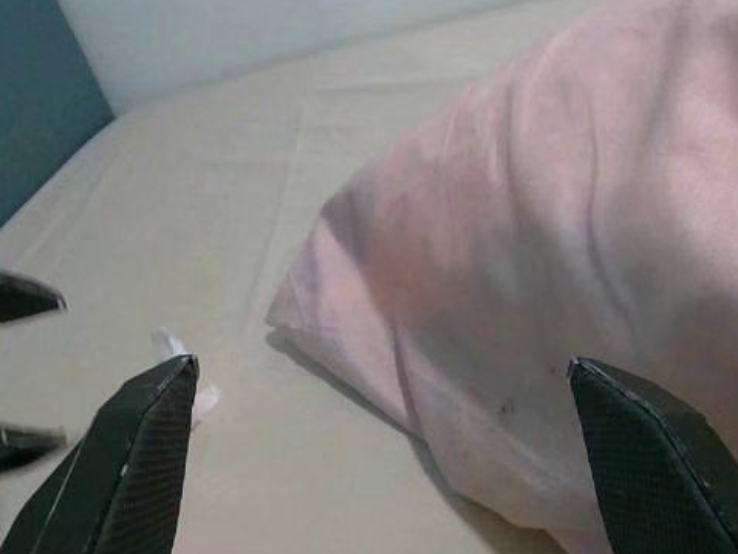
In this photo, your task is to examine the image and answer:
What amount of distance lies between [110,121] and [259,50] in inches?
9.94

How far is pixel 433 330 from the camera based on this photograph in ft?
0.899

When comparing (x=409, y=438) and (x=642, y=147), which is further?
(x=409, y=438)

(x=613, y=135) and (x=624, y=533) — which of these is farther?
(x=613, y=135)

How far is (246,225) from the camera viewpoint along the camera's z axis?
0.534 m

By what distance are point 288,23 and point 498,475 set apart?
2.579ft

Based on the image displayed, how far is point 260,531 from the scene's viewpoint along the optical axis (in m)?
0.276

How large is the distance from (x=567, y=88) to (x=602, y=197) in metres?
0.056

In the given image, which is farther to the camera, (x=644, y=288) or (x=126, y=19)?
(x=126, y=19)

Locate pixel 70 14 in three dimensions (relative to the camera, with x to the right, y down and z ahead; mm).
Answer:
(-426, -374, 873)

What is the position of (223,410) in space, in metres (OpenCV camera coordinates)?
(-0.082, 0.075, 0.345)

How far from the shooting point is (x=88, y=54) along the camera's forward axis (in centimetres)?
89.8

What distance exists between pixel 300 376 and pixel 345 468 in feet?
0.238

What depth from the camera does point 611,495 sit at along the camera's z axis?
9.6 cm

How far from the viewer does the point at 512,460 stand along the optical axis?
0.730 feet

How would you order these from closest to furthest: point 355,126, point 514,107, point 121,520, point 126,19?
point 121,520, point 514,107, point 355,126, point 126,19

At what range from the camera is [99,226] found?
0.644m

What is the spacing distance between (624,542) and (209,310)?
0.375m

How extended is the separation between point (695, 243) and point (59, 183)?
807 mm

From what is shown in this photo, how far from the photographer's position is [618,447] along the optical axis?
3.76 inches

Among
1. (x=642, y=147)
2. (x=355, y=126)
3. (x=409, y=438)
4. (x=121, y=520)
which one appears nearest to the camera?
(x=121, y=520)

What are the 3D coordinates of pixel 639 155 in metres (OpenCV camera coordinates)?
(0.069, -0.031, 0.165)

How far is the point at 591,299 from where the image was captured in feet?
0.568
